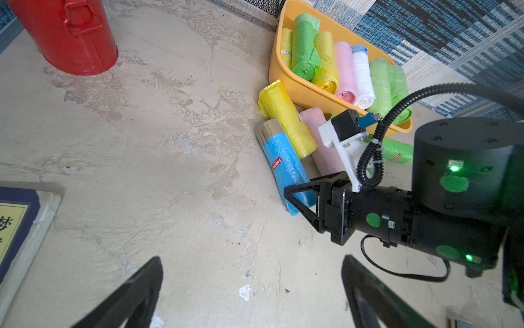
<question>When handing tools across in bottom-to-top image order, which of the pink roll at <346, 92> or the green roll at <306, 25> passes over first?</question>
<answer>the pink roll</answer>
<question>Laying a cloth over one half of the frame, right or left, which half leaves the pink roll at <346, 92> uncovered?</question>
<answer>left</answer>
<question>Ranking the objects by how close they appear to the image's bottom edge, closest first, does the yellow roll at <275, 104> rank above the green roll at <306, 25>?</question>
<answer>yes</answer>
